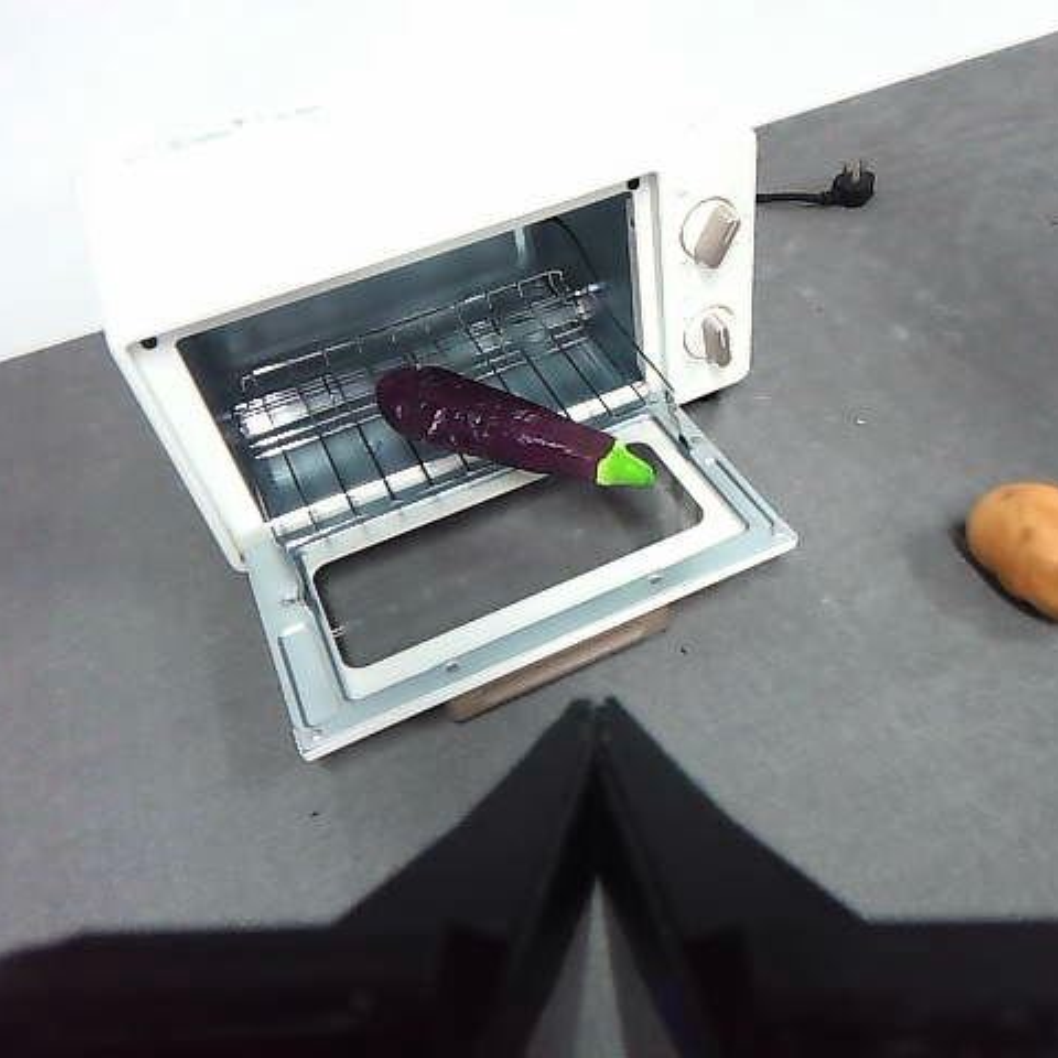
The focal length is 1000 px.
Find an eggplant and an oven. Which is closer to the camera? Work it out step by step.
Eggplant: pixel (433, 406), depth ≈ 57.4 cm
Oven: pixel (296, 254), depth ≈ 51.5 cm
Comparison: 51.5 < 57.4
Answer: oven
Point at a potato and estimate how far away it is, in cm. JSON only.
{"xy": [1054, 552], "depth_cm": 53.2}
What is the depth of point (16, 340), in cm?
83.3
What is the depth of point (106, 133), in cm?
75.9
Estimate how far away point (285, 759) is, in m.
0.55
